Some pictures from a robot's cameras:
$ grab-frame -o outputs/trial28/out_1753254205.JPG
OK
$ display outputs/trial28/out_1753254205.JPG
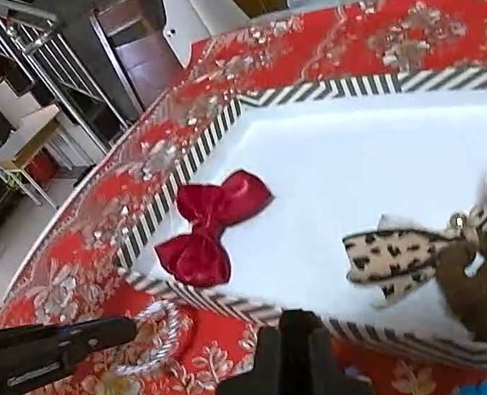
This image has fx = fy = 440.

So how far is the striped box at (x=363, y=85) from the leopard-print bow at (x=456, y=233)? About 7.4 inches
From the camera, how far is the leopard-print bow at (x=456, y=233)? About 8.9 inches
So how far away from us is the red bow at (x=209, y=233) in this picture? About 13.8 inches
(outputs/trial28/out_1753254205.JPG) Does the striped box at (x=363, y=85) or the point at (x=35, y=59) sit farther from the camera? The point at (x=35, y=59)
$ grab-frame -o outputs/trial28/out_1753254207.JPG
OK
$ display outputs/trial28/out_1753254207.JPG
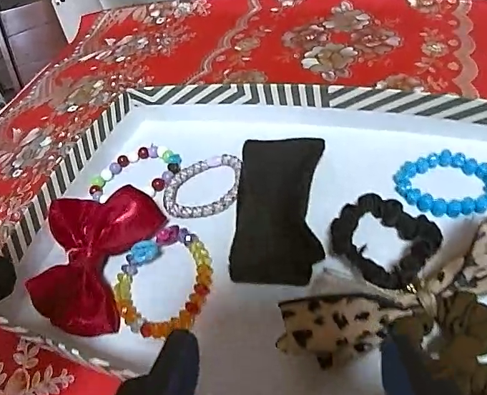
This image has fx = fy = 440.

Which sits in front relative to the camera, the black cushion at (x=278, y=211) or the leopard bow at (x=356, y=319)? The leopard bow
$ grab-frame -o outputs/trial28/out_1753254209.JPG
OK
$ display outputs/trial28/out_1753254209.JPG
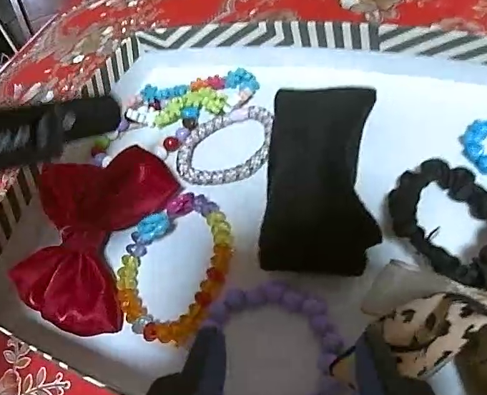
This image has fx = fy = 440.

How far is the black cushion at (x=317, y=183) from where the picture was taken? About 7.4 inches
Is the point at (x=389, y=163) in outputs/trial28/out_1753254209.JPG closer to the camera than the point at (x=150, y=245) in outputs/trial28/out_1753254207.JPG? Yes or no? Yes
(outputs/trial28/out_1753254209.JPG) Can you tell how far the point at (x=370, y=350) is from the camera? About 4.1 inches
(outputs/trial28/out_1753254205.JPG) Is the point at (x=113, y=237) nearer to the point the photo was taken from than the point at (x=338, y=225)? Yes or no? No
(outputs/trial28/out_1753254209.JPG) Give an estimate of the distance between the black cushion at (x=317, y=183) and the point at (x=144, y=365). About 4.4 inches
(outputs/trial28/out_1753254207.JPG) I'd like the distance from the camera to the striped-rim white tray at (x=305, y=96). About 12.5 inches
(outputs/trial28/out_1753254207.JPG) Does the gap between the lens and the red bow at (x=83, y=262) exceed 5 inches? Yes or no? Yes
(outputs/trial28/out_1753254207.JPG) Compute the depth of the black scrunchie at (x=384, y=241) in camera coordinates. About 9.7 inches
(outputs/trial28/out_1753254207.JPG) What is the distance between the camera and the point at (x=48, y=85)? About 21.4 inches
